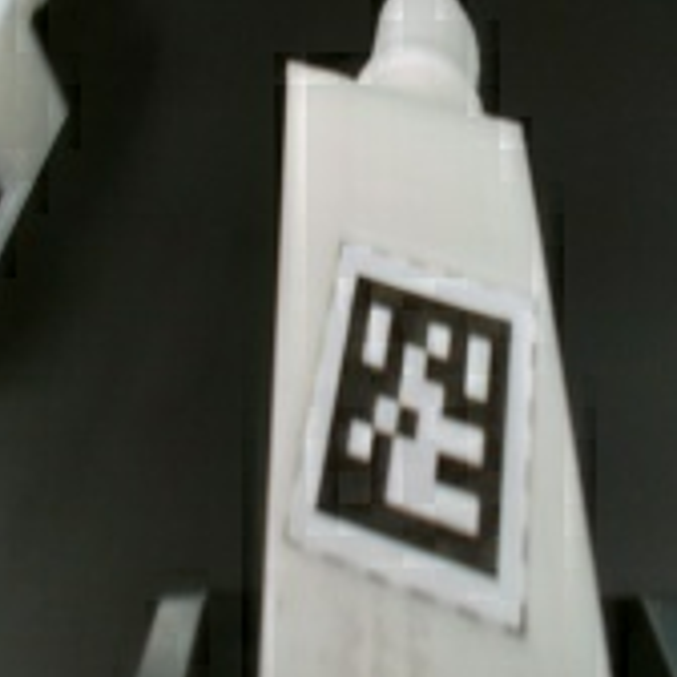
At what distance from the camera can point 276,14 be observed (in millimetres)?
193

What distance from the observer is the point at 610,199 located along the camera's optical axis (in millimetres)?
187

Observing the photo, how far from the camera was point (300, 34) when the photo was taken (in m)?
0.192

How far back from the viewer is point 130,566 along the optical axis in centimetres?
16.6

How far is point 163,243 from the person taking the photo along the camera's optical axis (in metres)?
0.180

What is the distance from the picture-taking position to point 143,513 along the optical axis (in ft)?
0.550

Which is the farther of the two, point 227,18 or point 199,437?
point 227,18

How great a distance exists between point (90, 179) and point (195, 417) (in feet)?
0.161

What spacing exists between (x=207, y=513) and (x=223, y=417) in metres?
0.015

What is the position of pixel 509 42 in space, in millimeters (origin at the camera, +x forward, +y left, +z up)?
(194, -53, 52)

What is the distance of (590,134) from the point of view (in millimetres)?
190

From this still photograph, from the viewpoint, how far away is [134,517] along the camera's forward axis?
16.7 centimetres

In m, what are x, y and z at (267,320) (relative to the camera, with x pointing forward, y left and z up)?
(0.177, 0.019, 0.003)

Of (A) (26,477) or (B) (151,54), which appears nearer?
(A) (26,477)

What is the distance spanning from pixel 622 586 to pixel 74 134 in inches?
6.55

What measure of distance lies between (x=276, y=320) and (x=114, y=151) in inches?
2.10
